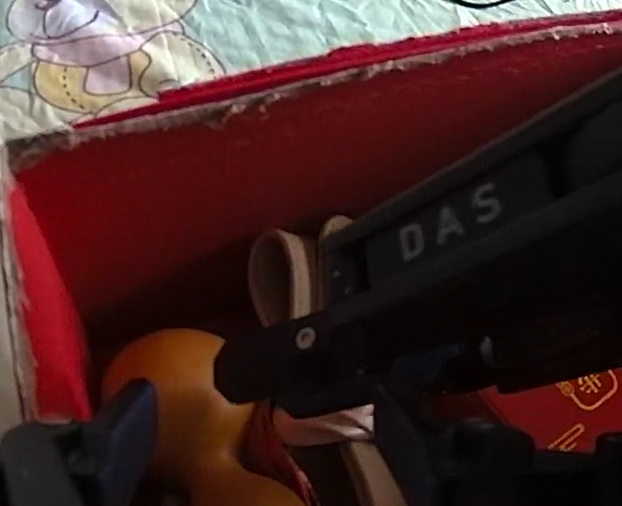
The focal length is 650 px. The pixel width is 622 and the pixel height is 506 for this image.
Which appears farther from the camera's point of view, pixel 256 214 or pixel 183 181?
pixel 256 214

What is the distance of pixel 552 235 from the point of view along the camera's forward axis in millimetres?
84

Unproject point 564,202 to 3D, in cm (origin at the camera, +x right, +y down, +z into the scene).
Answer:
(3.4, -0.7, 8.3)

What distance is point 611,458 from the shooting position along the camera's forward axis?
3.53 inches

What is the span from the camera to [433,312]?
10.6 cm

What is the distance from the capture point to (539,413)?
21.8 cm

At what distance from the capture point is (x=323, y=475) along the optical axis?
0.681ft

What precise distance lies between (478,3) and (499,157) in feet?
1.351

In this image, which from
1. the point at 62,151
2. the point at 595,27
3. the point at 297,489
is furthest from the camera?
the point at 595,27

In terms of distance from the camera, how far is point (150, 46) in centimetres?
40.1

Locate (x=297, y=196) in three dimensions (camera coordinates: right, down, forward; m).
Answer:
(-0.005, -0.020, 0.236)

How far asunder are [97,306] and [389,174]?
12.5cm

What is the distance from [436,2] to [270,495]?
0.379m

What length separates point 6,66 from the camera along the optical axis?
0.389 meters

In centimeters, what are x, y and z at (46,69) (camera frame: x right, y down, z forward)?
(-17.1, -11.9, 38.8)

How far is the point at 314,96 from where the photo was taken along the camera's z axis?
0.197 m

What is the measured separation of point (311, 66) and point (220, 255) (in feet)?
0.282

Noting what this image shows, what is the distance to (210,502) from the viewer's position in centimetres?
19.5

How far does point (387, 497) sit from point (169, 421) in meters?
0.076

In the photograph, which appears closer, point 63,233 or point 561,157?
point 561,157

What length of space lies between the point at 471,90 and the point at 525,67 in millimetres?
24

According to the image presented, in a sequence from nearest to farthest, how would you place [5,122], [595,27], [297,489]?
[297,489], [595,27], [5,122]
